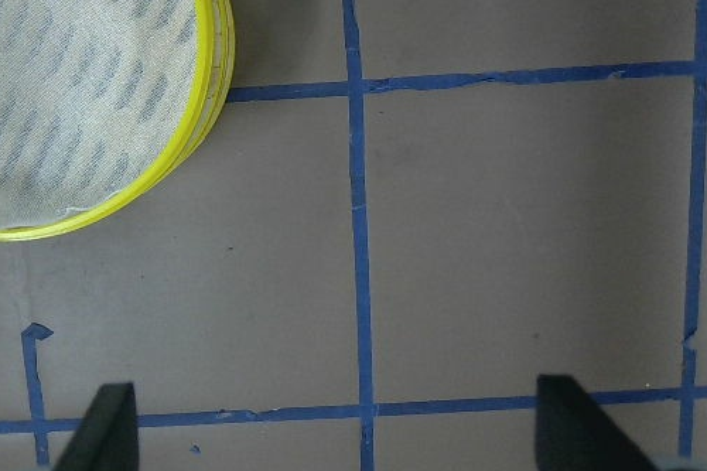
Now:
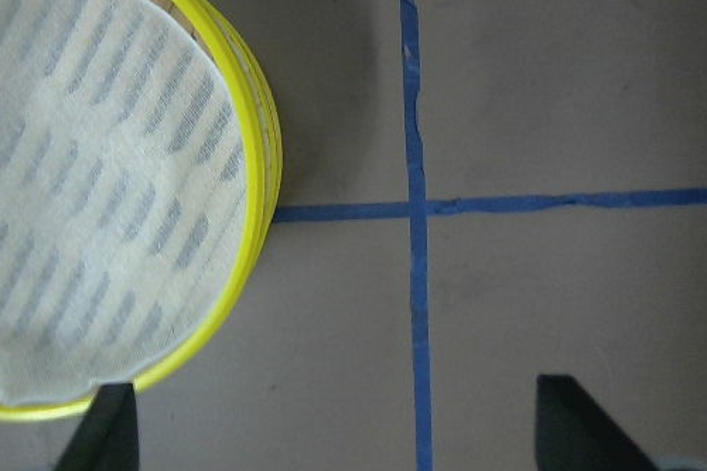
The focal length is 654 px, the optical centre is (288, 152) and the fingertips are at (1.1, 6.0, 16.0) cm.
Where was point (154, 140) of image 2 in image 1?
[119, 8]
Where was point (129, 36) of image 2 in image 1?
out of view
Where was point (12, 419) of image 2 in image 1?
[0, 238]
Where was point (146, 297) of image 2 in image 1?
[114, 145]
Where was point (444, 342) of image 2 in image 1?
[379, 205]
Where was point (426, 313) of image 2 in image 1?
[363, 179]
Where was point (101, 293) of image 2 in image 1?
[75, 142]
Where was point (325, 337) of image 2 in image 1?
[276, 202]
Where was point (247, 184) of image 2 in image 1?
[199, 44]
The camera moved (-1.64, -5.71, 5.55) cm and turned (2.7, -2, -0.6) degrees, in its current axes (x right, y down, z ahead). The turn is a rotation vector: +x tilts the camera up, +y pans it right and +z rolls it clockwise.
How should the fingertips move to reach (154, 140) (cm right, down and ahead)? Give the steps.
In image 1: (119, 8)
Lens distortion: small
Corrected for the turn = (119, 8) rotated by (-2.7, 2, 0.6) degrees = (146, 39)
Shift in y = 39 - 140 = -101 px
Pixels from centre = 39 - 152 = -113 px
Depth = (focal length * move down - pixels from centre * move ahead) / shift = (654 * (-5.71) - (-113) * 5.55) / (-101) = (-3734.34 - (-627.15)) / (-101) = -3107.19 / (-101) = 30.8 cm
Right of the camera = (x - centre x) * depth / focal length = (154 - 288) * 30.8 / 654 = -6.3 cm
Down from the camera = (y - centre y) * depth / focal length = (140 - 152) * 30.8 / 654 = -0.6 cm
Offset = (right, down, depth) - fingertips = (-6.3, -0.6, 30.8) - (1.1, 6.0, 16.0) = (-7.4, -6.6, 14.8) cm
Between the fingers? no
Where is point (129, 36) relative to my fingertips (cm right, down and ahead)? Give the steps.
In image 1: out of view, so can't triangulate
Estimated depth ~ 29.7 cm
Right of the camera = (x - centre x) * depth / focal length = (129 - 288) * 29.7 / 654 = -7.2 cm
Down from the camera = (y - centre y) * depth / focal length = (36 - 152) * 29.7 / 654 = -5.3 cm
Offset = (right, down, depth) - fingertips = (-7.2, -5.3, 29.7) - (1.1, 6.0, 16.0) = (-8.3, -11.3, 13.7) cm
Between the fingers? no
